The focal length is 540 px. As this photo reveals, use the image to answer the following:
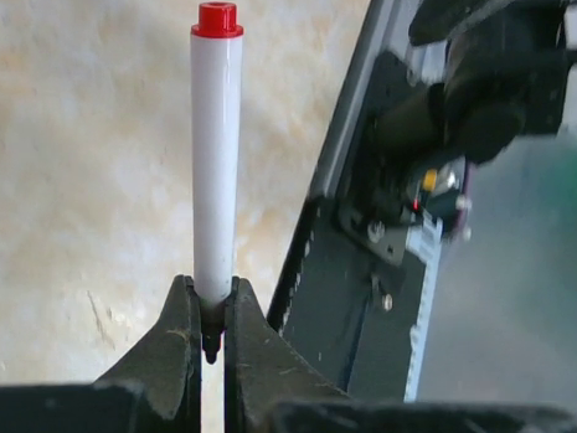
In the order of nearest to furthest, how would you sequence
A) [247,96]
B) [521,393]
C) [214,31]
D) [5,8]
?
1. [214,31]
2. [5,8]
3. [247,96]
4. [521,393]

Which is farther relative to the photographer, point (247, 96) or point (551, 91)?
point (247, 96)

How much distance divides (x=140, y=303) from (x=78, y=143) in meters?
0.095

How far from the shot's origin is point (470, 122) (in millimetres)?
361

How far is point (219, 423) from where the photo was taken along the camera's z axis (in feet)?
0.264

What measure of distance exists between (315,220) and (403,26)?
0.257 metres

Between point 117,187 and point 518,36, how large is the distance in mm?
256

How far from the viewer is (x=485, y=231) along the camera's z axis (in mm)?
531

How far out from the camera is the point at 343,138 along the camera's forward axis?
1.416 ft

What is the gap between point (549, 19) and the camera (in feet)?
1.134

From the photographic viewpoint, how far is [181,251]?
1.022 ft

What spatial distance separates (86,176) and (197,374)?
229mm

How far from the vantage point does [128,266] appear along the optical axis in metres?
0.286

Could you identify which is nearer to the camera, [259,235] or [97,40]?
[97,40]

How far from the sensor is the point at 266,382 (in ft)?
0.256

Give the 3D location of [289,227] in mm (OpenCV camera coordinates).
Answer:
(0, 8, 374)

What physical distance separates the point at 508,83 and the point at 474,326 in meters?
0.218

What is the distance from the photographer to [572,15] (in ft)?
1.126

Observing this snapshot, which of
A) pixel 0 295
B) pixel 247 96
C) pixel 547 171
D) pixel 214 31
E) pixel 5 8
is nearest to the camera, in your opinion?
pixel 214 31

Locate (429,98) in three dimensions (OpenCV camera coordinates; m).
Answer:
(0.099, -0.084, 0.398)

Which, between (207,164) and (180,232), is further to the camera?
(180,232)

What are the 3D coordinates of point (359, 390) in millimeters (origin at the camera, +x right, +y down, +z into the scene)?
(46, 116, 365)

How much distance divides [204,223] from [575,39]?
0.306 m
